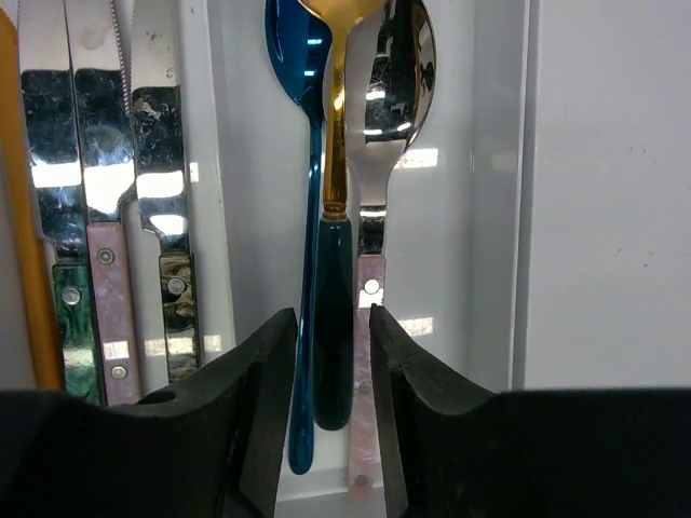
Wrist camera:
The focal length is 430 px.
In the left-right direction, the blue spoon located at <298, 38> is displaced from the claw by 1.2 cm to the left.
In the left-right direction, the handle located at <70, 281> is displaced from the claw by 9.7 cm to the left.
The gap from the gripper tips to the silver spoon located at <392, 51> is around 9.6 cm.
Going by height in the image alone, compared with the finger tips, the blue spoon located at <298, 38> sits higher.
